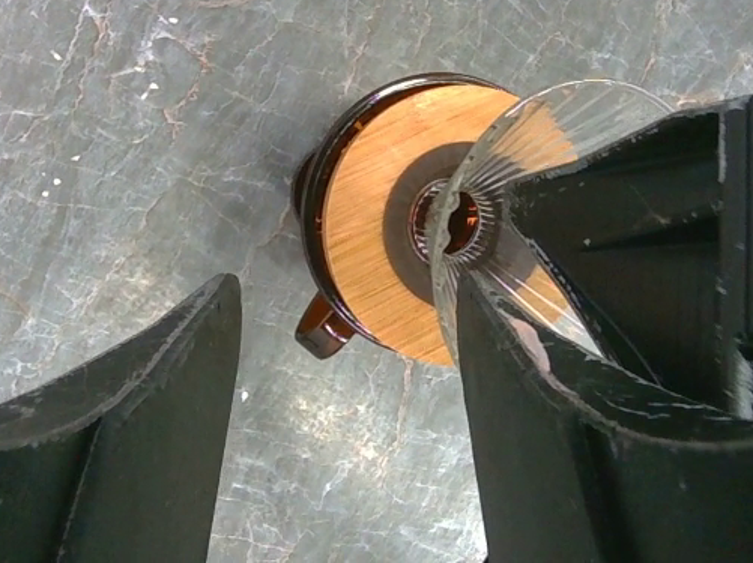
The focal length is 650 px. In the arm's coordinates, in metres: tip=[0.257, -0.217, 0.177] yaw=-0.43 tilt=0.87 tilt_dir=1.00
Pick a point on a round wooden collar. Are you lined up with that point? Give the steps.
Round wooden collar: pixel (408, 149)
Spot straight below the gripper: (308, 250)
Offset right in the image: about 0.033 m
Offset up in the image: about 0.035 m
Image right, in the arm's axes = (cos(yaw), sin(yaw)) = (cos(-0.43), sin(-0.43)) = (0.909, -0.417)
Image up, in the arm's axes = (-sin(yaw), cos(yaw)) = (0.417, 0.909)
Move = offset right * image right + offset up * image up = 0.033 * (0.909, -0.417) + 0.035 * (0.417, 0.909) = (0.045, 0.018) m
Target = tip + move = (0.257, -0.217) + (0.045, 0.018) = (0.302, -0.199) m
Length of the move = sqrt(0.045^2 + 0.018^2) = 0.048 m
Lined up (within 0.02 m)? 0.048 >= 0.02, so no
